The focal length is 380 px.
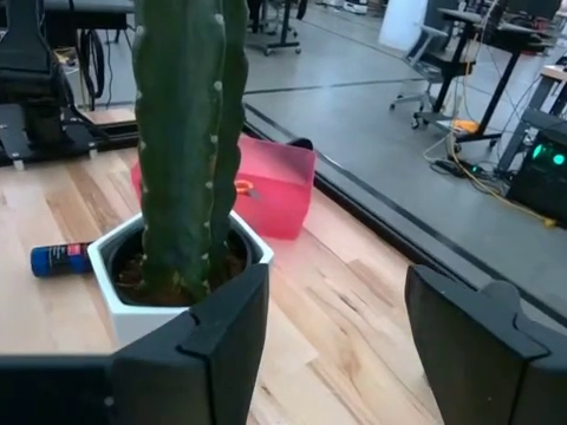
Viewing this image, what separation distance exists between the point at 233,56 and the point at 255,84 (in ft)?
12.646

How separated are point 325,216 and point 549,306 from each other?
1760mm

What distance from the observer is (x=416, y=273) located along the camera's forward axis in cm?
9.5

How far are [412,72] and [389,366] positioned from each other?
5.135 m

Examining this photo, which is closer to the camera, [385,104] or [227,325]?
[227,325]

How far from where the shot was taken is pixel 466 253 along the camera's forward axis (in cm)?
207.7

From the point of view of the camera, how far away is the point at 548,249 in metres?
2.215

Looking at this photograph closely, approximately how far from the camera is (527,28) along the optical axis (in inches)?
106.98

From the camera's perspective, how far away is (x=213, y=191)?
0.834ft

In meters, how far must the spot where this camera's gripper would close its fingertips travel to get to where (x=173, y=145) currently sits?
0.162

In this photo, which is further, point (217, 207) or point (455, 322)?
point (217, 207)

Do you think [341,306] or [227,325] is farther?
[341,306]

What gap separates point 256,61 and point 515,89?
2.778 m

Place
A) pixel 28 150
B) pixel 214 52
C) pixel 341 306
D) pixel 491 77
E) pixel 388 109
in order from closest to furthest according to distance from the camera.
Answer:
pixel 214 52
pixel 341 306
pixel 28 150
pixel 491 77
pixel 388 109

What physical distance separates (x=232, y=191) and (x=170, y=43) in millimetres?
109

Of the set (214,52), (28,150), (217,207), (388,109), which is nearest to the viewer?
(214,52)

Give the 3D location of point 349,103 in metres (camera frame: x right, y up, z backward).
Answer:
(0.666, 1.104, -3.857)

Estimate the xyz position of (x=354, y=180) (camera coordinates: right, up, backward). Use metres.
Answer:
(0.485, 0.219, -2.576)

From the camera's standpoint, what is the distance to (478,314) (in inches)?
2.77

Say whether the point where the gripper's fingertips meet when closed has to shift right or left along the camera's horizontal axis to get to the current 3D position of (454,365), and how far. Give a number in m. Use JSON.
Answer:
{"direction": "right", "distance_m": 0.019}

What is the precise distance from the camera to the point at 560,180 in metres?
2.438

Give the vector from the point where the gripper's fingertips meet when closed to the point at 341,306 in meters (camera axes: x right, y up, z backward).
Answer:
(0.058, -0.099, -0.370)

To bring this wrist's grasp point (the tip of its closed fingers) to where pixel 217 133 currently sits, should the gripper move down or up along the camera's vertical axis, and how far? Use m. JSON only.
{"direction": "up", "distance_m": 0.066}

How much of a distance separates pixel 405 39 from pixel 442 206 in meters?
3.776

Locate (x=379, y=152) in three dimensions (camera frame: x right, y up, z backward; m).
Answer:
(0.762, 0.471, -2.999)

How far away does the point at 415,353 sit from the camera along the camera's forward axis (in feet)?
1.424

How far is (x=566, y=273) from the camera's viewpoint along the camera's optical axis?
2.053 m
